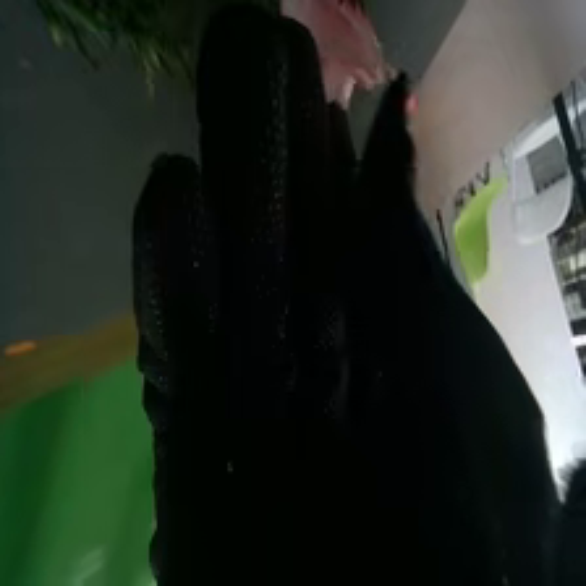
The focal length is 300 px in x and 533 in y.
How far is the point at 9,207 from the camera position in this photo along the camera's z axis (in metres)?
0.14

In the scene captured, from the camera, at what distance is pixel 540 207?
1877mm

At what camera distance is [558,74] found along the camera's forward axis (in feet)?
0.96

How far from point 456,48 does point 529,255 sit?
116.21 inches

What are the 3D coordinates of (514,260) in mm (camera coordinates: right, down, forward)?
(1886, -150, 2535)

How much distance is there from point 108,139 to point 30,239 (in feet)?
0.22

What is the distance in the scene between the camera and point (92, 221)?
17.1cm

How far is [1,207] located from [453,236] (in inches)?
114.44

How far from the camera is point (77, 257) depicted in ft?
0.62

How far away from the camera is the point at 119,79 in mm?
119

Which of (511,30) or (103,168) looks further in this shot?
(511,30)

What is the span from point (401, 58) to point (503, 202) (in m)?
2.94

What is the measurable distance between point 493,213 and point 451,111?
284.6cm

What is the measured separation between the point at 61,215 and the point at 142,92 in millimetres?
72

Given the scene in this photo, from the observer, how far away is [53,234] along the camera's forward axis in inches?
6.51

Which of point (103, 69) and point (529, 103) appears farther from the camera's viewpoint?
point (529, 103)

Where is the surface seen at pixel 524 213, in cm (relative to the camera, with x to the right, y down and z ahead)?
(149.6, -28.7, 191.7)

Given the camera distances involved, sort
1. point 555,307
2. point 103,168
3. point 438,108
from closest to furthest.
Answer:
1. point 103,168
2. point 438,108
3. point 555,307

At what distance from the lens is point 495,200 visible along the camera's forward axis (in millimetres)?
2550

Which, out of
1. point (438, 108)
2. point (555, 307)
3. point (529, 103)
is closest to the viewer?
point (438, 108)

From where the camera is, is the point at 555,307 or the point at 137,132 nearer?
the point at 137,132

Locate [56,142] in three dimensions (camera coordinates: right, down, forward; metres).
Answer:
(-0.104, -0.036, 0.127)

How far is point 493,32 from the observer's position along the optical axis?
0.654 feet
